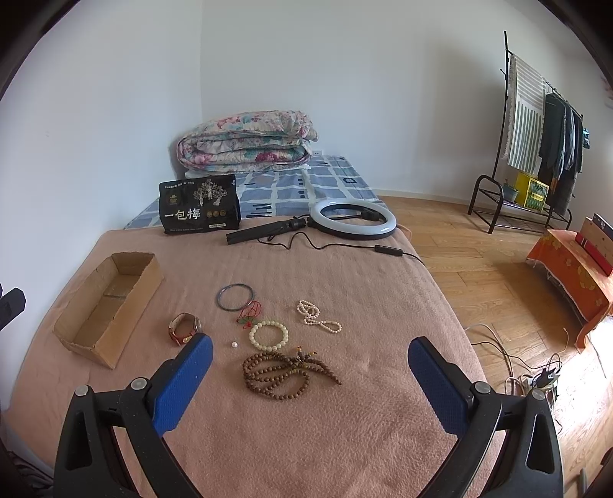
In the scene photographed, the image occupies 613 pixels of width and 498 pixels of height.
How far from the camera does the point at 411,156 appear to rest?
157.0 cm

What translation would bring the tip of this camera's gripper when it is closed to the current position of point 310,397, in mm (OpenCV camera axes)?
(2, 137, 147)

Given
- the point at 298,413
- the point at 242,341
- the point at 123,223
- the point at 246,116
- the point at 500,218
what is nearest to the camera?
the point at 298,413

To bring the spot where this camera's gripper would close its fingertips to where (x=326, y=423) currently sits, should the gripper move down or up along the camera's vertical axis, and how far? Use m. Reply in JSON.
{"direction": "down", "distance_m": 0.160}

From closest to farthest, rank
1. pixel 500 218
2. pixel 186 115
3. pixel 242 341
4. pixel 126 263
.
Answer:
pixel 242 341, pixel 126 263, pixel 186 115, pixel 500 218

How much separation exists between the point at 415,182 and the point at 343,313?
67.87 inches

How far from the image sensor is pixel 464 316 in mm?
796

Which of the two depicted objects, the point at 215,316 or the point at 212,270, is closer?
the point at 215,316

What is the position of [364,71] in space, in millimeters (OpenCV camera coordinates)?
(387, -1340, 1179)

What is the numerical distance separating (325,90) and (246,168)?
822 millimetres

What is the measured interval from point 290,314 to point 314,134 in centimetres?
101.4

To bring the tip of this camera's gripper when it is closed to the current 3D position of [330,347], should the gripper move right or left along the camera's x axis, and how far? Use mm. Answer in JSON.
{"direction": "right", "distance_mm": 33}

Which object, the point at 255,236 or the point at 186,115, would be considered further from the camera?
the point at 186,115

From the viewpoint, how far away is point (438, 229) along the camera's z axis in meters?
1.37

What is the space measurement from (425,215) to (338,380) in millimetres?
1560

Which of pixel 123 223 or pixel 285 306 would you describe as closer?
pixel 285 306

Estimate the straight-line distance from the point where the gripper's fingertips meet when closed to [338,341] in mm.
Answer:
238

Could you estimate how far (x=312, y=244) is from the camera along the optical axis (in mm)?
565

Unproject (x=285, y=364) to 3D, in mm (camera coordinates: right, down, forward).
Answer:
(-31, 140, 313)

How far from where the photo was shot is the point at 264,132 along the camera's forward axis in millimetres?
1017

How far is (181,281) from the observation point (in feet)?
1.48

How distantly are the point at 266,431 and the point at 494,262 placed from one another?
1457 mm

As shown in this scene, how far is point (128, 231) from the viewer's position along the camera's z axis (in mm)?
627

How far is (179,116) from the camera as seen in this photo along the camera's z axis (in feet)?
3.36

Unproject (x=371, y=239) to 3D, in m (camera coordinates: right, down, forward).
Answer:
(0.163, -0.068, 0.588)

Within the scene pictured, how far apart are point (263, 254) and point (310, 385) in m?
0.33

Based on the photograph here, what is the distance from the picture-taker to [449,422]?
6.1 cm
